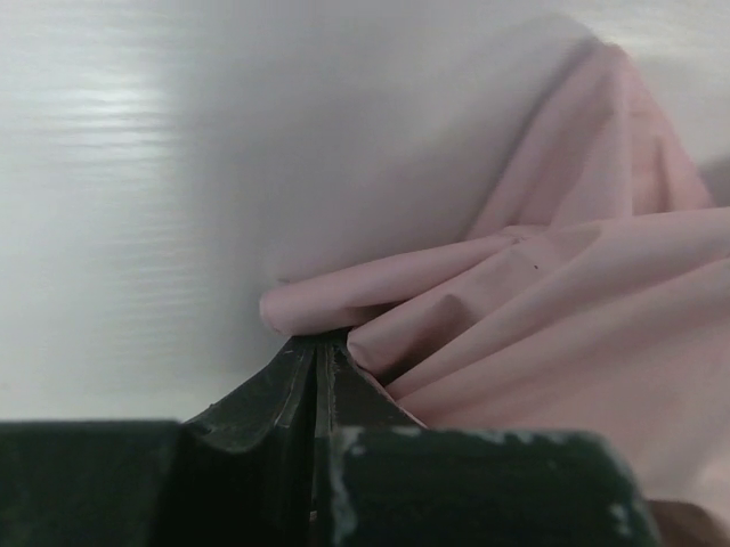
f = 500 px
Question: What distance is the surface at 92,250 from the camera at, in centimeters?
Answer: About 11.6 cm.

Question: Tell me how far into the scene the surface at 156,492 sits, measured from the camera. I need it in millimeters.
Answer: About 31 mm.

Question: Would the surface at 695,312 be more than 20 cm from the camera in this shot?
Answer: No.

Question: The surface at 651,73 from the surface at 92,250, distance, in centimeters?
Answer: About 13.5 cm.

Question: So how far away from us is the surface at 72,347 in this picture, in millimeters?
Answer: About 135 mm.

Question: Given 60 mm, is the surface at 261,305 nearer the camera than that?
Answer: No.

